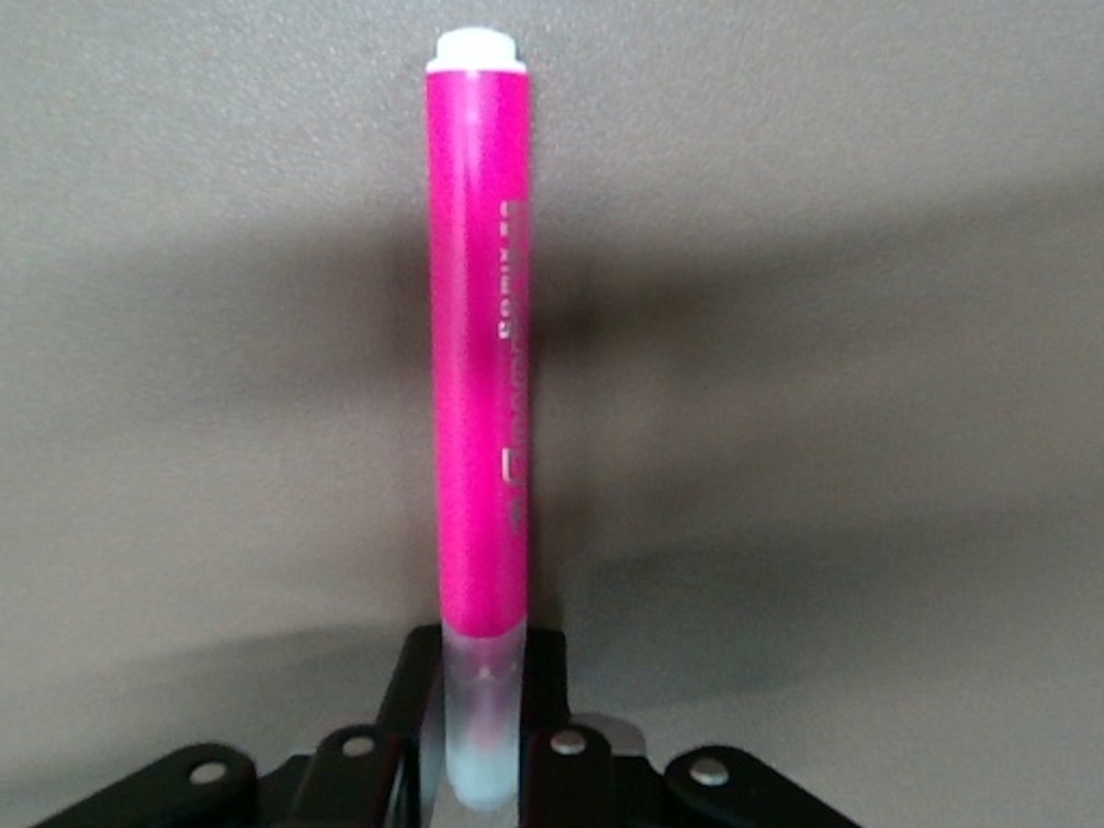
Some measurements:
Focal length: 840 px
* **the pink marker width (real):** 1.4 cm
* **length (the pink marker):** 12.8 cm
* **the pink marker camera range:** 11.2 cm
